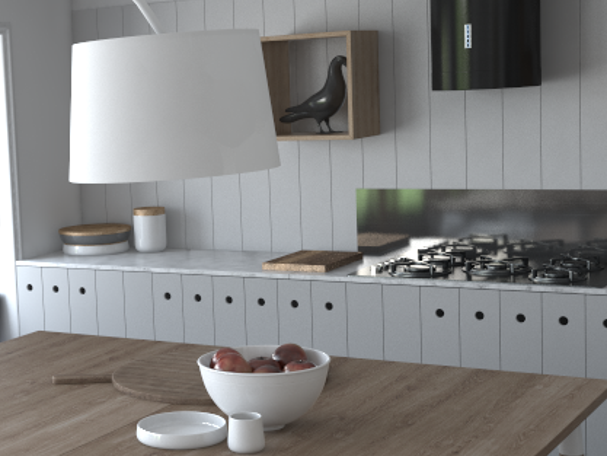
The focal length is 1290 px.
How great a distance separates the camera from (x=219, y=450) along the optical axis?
115 inches

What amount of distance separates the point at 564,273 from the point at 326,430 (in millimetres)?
2219

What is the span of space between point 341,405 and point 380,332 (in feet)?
6.44

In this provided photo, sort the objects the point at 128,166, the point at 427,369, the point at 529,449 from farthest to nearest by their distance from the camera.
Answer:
1. the point at 427,369
2. the point at 529,449
3. the point at 128,166

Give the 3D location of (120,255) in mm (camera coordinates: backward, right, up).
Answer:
(-6105, -868, -133)

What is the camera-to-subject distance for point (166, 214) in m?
6.29

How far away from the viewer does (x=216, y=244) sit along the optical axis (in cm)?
620

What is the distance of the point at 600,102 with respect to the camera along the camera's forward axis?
5.38 m

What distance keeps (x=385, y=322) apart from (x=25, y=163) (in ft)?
6.41

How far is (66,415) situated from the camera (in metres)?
3.24

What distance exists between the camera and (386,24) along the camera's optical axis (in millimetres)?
5704

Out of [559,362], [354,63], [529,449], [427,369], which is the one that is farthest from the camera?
[354,63]

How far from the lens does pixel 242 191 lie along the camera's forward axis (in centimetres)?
610

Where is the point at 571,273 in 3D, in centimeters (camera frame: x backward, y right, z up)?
(-503, 97, -17)

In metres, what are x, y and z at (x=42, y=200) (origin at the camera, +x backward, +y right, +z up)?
(-6.21, -1.27, 0.14)

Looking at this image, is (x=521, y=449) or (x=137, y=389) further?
(x=137, y=389)

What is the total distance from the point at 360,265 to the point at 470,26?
1.11 meters

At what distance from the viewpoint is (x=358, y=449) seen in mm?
2945

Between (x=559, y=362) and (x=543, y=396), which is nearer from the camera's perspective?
(x=543, y=396)

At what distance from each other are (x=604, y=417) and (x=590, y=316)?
37cm

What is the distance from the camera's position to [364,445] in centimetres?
298

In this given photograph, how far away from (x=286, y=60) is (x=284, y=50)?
47 millimetres

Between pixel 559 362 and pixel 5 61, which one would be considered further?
pixel 5 61
